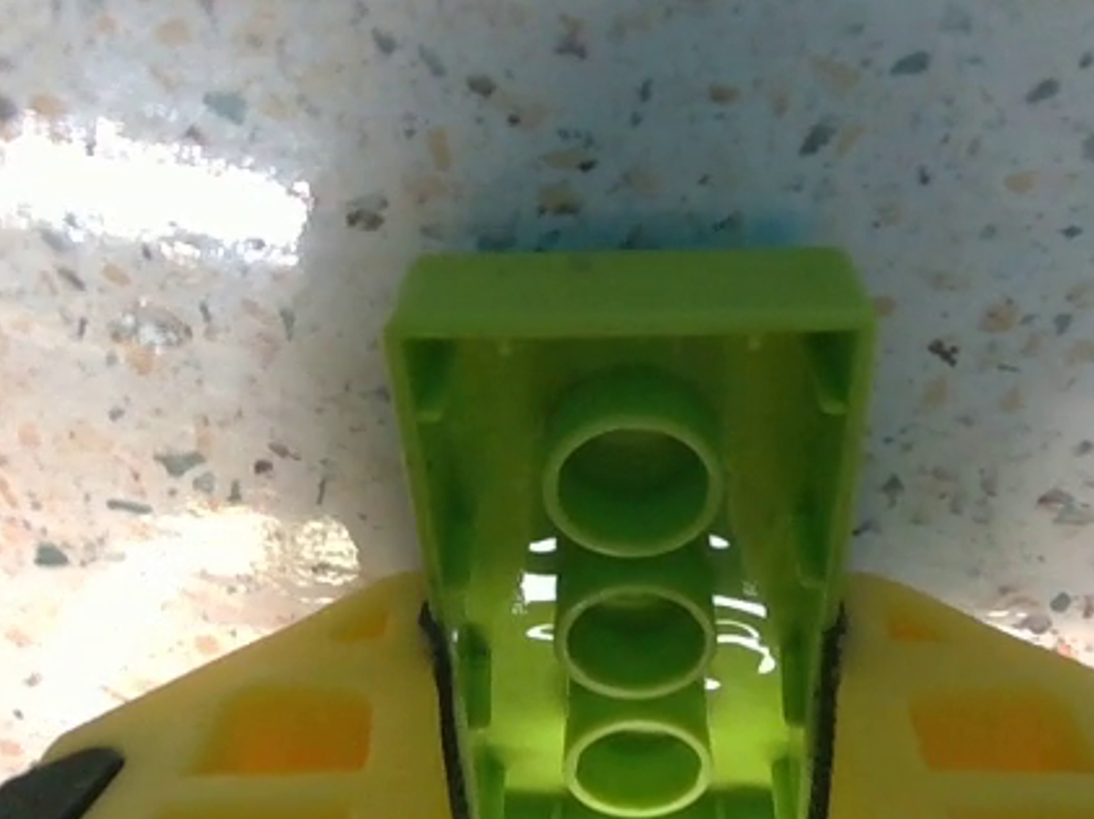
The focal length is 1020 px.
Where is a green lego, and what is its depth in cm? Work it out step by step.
Pixel: (632, 425)
Endpoints: (427, 561), (843, 561)
Apparent size = 843 − 427 = 416 px
Actual size ≈ 3.1 cm
Distance from the camera = focal length × actual size ÷ apparent size = 1020 × 3.1 ÷ 416 = 7.6 cm
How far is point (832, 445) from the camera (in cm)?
7.2
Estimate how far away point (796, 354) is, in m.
0.075
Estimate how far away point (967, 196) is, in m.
0.077
